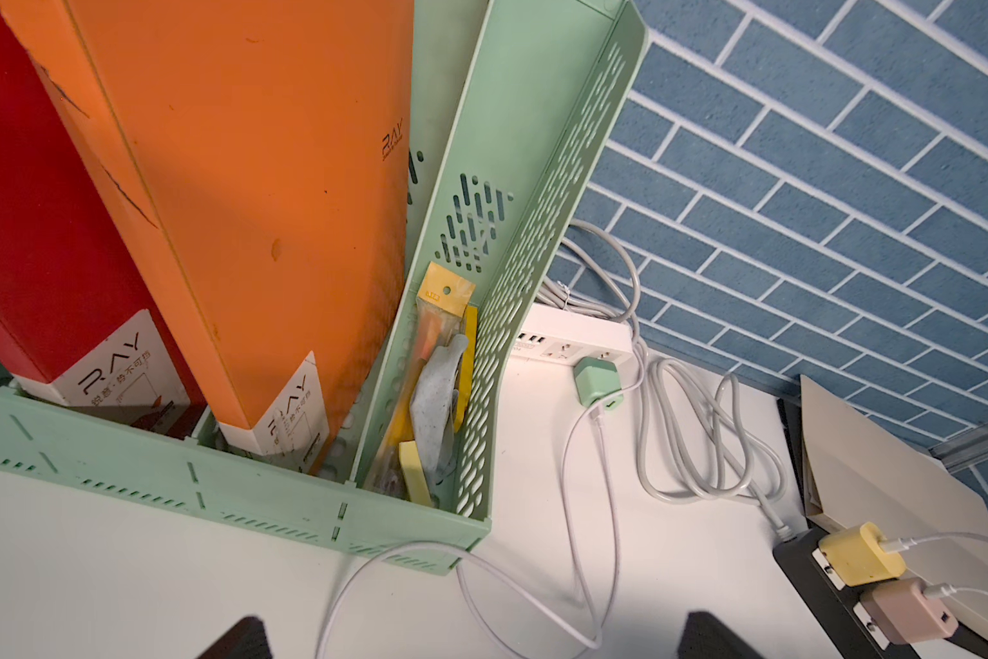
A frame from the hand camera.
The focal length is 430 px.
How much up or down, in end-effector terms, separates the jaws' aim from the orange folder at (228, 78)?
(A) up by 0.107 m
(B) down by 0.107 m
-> A
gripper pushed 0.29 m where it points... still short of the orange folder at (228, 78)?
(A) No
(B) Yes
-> A
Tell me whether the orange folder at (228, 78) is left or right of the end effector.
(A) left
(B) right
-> A
